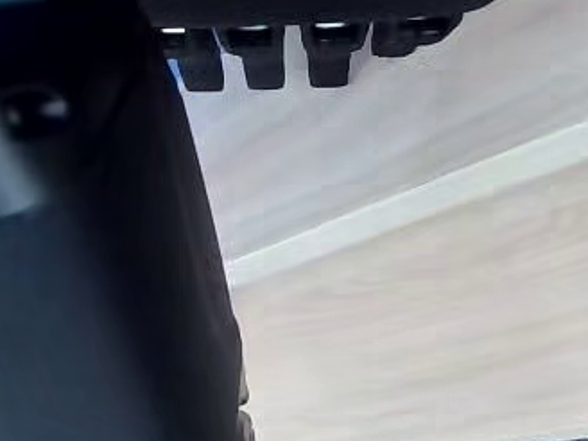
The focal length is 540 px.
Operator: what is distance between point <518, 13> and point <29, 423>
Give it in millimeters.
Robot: 183 mm
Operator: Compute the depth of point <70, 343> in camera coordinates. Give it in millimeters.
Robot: 59 mm
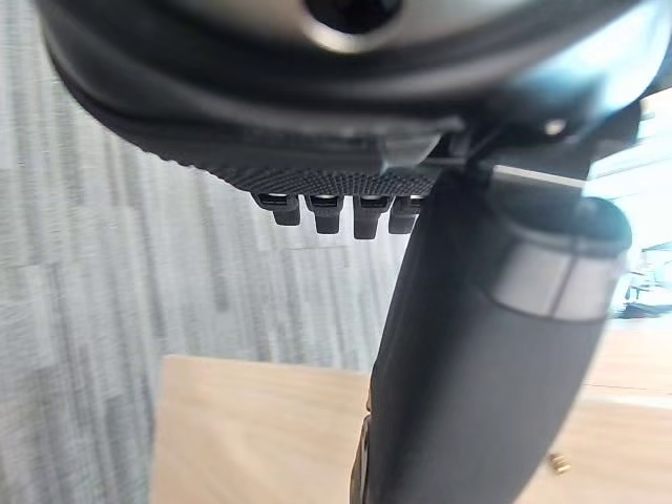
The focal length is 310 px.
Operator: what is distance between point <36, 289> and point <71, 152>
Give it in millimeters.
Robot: 236 mm
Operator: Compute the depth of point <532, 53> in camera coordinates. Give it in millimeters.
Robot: 37 mm
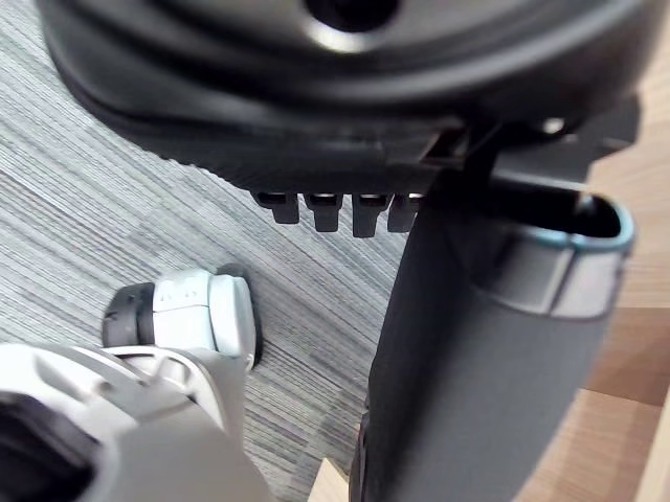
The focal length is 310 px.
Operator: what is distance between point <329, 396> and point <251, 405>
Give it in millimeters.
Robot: 154 mm
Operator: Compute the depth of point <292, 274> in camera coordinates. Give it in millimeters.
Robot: 620 mm
